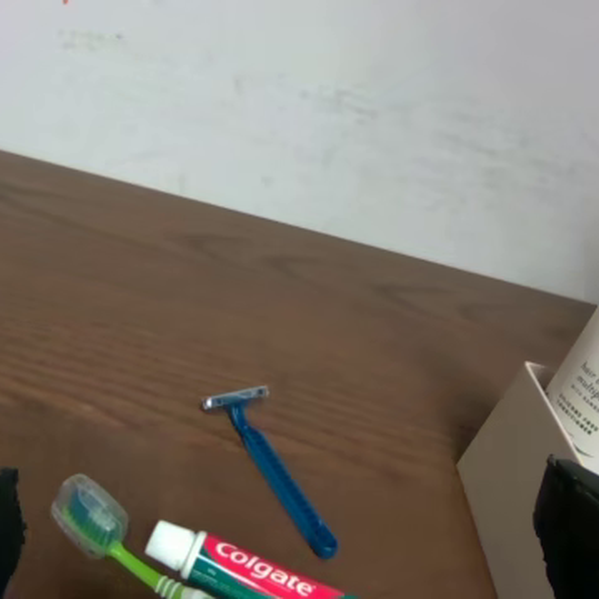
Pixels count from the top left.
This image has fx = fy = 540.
(1) Does pushing the gripper 7.5 inches ahead make its fingertips undershoot the toothbrush located at (89, 514)?
A. No B. Yes
Solution: A.
(2) In terms of the image's left and right, which way does the toothpaste tube located at (215, 564) go to reach the toothbrush located at (89, 514)?
A. left B. right
Solution: A.
(3) fingertips short of the toothpaste tube located at (215, 564) after moving the gripper 8.9 inches forward?
A. No B. Yes
Solution: A.
